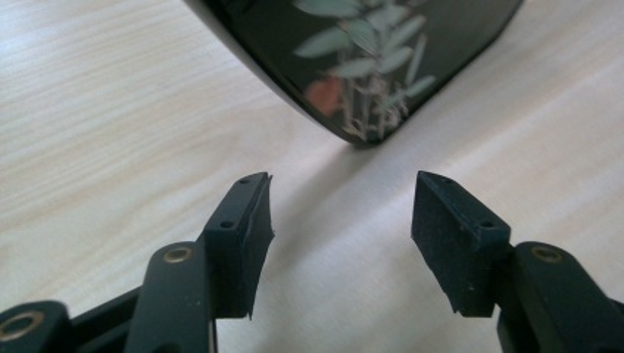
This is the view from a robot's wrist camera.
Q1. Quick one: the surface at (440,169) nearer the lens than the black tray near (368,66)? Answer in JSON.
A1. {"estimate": false}

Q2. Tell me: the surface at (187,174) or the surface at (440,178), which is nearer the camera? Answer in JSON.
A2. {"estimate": "surface at (440,178)"}

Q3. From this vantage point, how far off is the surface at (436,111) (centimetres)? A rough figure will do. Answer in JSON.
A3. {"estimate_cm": 15}

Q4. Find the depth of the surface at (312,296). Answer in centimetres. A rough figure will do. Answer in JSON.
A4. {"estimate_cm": 11}

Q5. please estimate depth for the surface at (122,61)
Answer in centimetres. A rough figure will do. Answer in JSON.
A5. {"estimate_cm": 17}

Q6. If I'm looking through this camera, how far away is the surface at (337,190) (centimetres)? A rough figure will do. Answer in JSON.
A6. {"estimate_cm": 13}

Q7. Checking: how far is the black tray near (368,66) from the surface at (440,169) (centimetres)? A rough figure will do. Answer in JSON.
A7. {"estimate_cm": 6}

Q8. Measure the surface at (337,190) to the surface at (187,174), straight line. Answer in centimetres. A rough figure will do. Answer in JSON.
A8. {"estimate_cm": 6}

